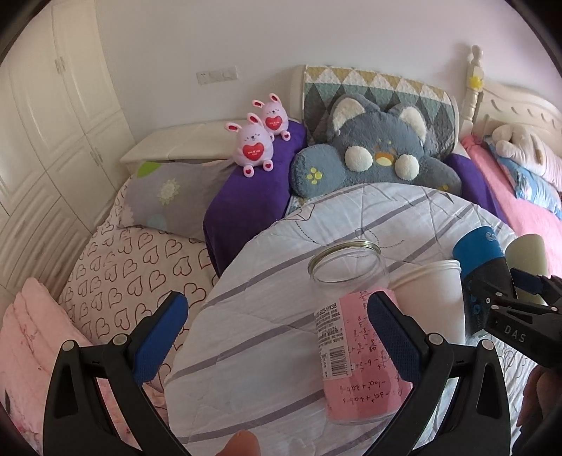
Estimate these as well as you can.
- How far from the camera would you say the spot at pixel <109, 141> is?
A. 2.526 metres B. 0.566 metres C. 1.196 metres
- C
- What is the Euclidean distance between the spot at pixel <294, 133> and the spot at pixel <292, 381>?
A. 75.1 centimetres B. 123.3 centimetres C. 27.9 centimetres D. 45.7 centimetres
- A
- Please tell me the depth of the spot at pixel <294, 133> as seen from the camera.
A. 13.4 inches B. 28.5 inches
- B
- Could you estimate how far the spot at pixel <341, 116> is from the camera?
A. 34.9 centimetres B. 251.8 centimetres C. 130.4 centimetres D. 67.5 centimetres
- D
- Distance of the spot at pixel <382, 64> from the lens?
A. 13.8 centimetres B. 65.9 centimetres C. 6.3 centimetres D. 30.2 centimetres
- B
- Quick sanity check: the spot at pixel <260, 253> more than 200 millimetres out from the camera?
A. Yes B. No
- A
